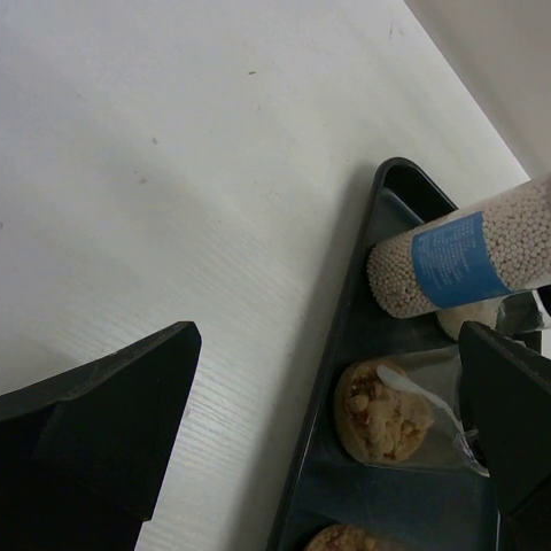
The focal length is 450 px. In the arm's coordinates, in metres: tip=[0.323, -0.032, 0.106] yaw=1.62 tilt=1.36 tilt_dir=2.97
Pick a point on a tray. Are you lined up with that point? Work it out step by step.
Tray: at (440, 511)
Spot straight below the gripper: (195, 370)
Offset right in the image ≈ 0.190 m
Offset up in the image ≈ -0.072 m
Image right, in the arm's axes = (cos(yaw), sin(yaw)) = (cos(1.62), sin(1.62)) = (-0.049, 0.999)
Image up, in the arm's axes = (-sin(yaw), cos(yaw)) = (-0.999, -0.049)
Move = offset right · image right + offset up · image up = 0.190 · (-0.049, 0.999) + (-0.072) · (-0.999, -0.049) = (0.063, 0.193) m
New position = tip + move = (0.323, -0.032) + (0.063, 0.193) = (0.386, 0.161) m
Length of the move = √(0.063² + 0.193²) = 0.203 m
Lined up (within 0.02 m)? 0.203 ≥ 0.02, so no
